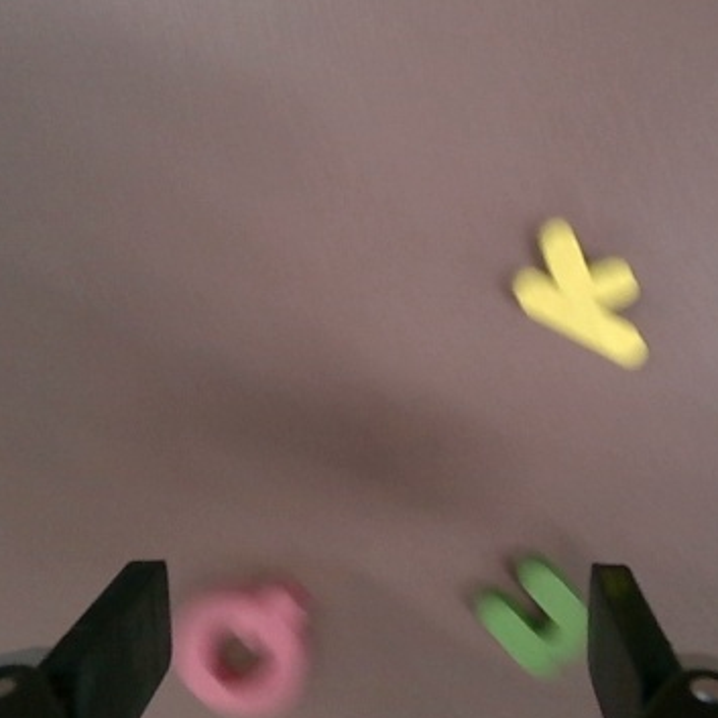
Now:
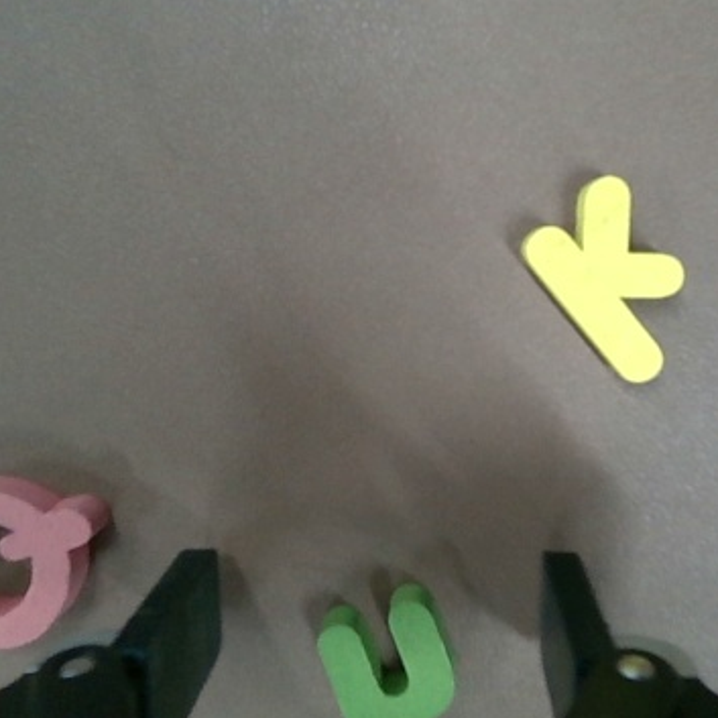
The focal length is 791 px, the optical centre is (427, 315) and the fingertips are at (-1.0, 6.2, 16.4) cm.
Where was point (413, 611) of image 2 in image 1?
[539, 576]
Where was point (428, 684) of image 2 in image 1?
[574, 626]
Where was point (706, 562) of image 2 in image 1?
out of view
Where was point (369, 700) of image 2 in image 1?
[534, 649]
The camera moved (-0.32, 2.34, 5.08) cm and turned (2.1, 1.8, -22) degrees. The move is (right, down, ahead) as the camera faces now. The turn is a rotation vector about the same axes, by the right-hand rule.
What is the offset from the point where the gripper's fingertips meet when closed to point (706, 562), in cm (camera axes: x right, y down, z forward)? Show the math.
In image 1: out of view, so can't triangulate
Depth ≈ 15.2 cm
Right of the camera = (x - centre x) · depth / focal length = (706 - 427) · 15.2 / 791 = 5.4 cm
Down from the camera = (y - centre y) · depth / focal length = (562 - 315) · 15.2 / 791 = 4.7 cm
Offset = (right, down, depth) - fingertips = (5.4, 4.7, 15.2) - (-1.0, 6.2, 16.4) = (6.4, -1.5, -1.2) cm
Would closing now pinch that exact spot? no
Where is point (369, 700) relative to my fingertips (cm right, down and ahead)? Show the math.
In image 1: (534, 649)
Lens distortion: small
With the camera's turn undone = (534, 649) rotated by (-2.1, -1.8, 22) degrees = (371, 694)
Disparity in y = 694 - 700 = -6 px, too small to triangulate
Depth ≈ 14.9 cm
Right of the camera = (x - centre x) · depth / focal length = (369 - 427) · 14.9 / 791 = -1.1 cm
Down from the camera = (y - centre y) · depth / focal length = (700 - 315) · 14.9 / 791 = 7.3 cm
Offset = (right, down, depth) - fingertips = (-1.1, 7.3, 14.9) - (-1.0, 6.2, 16.4) = (-0.1, 1.1, -1.5) cm
Would closing now pinch that exact spot? yes
